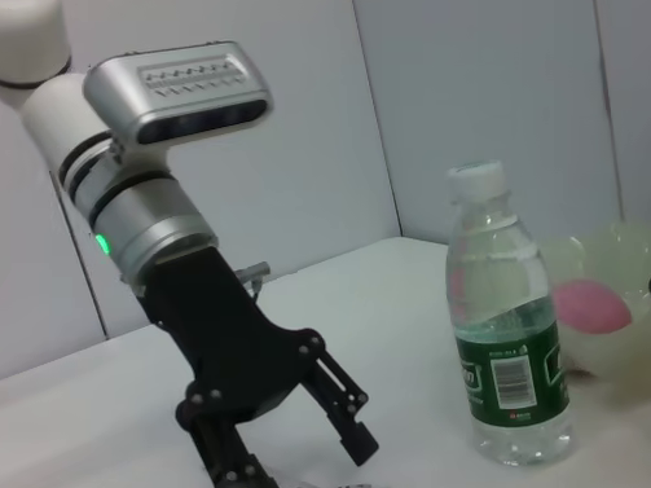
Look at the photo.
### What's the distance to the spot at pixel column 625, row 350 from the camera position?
about 492 mm

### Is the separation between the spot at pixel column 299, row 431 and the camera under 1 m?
yes

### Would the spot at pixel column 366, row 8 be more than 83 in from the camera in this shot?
no

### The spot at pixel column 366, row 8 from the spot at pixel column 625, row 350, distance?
about 586 mm

